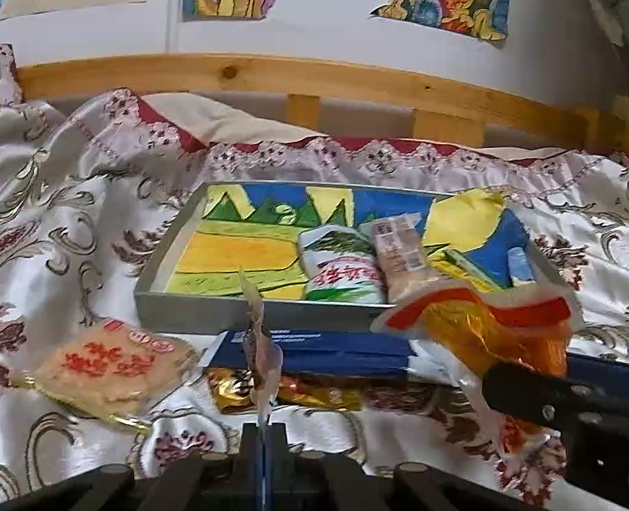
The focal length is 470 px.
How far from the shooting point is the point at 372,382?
30.3cm

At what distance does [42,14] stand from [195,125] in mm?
356

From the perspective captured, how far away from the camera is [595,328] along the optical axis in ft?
1.138

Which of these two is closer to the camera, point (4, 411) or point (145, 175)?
point (4, 411)

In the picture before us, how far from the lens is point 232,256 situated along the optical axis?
0.447 meters

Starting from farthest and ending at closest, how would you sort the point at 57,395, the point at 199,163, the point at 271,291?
the point at 199,163
the point at 271,291
the point at 57,395

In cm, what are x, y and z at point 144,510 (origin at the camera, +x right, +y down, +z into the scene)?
(-2.8, 4.2, 6.4)

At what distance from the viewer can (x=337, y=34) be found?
670mm

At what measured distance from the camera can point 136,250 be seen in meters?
0.457

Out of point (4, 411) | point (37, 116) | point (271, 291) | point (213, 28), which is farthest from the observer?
point (213, 28)

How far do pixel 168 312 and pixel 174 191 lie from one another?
264 mm

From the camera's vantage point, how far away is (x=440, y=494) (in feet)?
0.253

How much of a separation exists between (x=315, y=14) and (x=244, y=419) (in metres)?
0.623

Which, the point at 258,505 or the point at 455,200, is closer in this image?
the point at 258,505

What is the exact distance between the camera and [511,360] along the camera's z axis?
16.3cm

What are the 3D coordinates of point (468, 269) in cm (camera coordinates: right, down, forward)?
(14.4, 1.0, 41.6)

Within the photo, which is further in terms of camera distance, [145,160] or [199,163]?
[199,163]

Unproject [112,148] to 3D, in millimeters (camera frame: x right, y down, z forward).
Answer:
(-232, -133, 497)

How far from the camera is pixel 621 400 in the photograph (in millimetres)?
113

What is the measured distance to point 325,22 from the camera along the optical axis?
0.659 meters

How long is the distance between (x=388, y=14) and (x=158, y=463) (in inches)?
27.70

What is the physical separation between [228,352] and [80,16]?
0.621 metres

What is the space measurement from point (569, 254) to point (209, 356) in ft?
1.209
